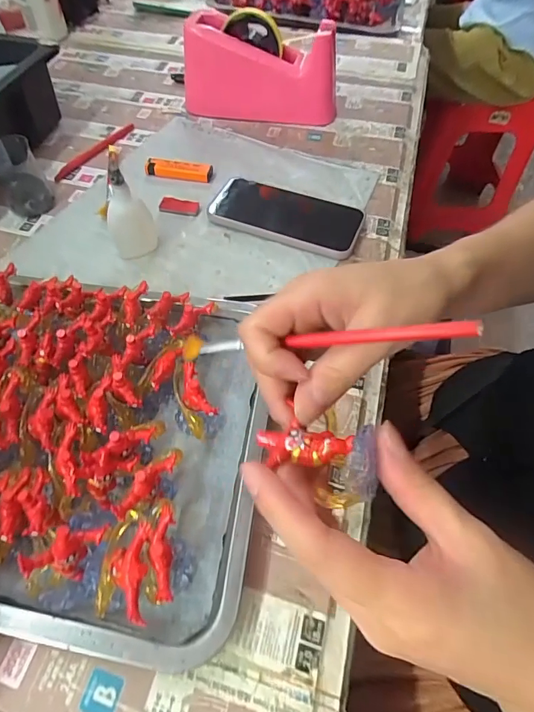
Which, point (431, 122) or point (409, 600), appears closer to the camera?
point (409, 600)

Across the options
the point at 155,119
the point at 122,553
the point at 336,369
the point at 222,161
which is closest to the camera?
the point at 336,369

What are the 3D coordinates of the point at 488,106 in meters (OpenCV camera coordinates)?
(0.610, -0.698, 1.197)

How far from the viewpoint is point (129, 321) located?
0.336 m

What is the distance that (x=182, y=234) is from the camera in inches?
18.03

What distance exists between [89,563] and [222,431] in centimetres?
12.3

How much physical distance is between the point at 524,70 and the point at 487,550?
4.329 feet

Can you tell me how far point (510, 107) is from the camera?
1190 millimetres

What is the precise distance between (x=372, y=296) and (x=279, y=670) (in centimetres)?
21.9

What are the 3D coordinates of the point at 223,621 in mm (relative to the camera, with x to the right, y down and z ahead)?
(-26, 152, 250)

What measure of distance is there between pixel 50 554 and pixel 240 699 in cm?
13.4

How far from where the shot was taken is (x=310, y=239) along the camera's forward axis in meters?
0.432

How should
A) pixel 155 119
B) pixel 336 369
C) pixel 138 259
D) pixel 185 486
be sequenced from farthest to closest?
pixel 155 119 > pixel 138 259 > pixel 185 486 > pixel 336 369

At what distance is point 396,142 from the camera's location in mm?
558

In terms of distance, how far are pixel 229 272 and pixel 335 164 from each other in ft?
0.735

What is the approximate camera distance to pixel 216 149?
544mm

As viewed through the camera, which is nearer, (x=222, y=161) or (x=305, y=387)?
(x=305, y=387)

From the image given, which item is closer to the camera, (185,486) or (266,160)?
(185,486)

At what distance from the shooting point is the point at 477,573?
16.1cm

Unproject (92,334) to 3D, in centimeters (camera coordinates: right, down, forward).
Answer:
(-13.7, -1.8, 32.1)

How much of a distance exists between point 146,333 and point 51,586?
18.0 centimetres

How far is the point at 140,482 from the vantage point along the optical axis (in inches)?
10.20

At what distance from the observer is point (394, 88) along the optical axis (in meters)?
0.633
